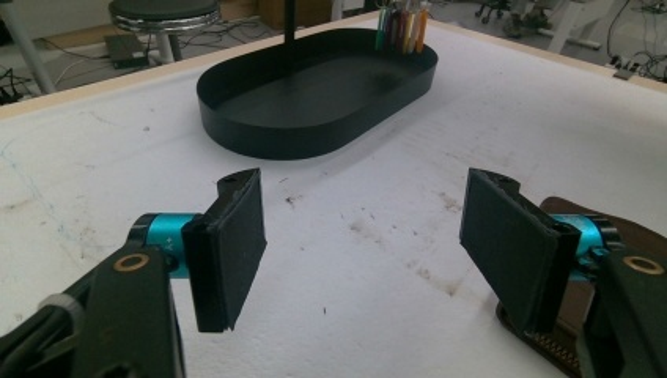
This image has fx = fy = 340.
The depth of pixel (25, 185) is 23.5 cm.
The distance from the camera to pixel (381, 166) is 27.8 cm.
Relative to the camera, pixel (84, 147) is deeper than pixel (362, 230) by 4.8 cm.
distance from pixel (25, 185) to pixel (452, 32) is roughly 60.1 cm
